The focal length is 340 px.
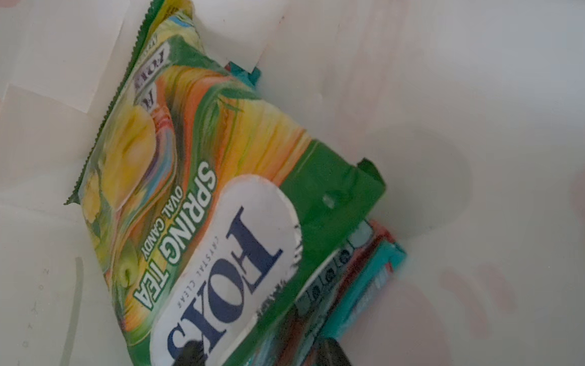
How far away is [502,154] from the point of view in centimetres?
12.6

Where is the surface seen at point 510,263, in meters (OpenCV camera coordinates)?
(0.073, 0.025, 0.124)

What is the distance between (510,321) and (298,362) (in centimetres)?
7.4

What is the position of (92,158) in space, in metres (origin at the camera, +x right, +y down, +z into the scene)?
(-0.114, -0.013, 0.182)

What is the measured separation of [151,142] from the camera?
145 mm

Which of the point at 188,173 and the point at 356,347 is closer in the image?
the point at 188,173

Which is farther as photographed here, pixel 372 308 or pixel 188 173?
pixel 372 308

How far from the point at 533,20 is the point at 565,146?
41mm

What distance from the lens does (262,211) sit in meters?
0.106

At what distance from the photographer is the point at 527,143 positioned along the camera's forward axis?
12.2 cm

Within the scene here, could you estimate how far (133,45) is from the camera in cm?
17.6

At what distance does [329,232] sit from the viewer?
0.100 meters

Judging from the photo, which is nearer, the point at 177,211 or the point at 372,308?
the point at 177,211

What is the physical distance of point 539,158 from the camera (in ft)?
0.395

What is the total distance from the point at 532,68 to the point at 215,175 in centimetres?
11.3

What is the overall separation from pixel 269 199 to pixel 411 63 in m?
0.084

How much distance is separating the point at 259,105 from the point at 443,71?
75 mm

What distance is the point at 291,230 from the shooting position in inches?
4.03

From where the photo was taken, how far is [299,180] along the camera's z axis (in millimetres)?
104

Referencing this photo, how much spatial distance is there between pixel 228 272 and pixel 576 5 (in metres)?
0.137

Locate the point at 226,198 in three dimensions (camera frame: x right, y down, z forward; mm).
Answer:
(-23, 5, 113)
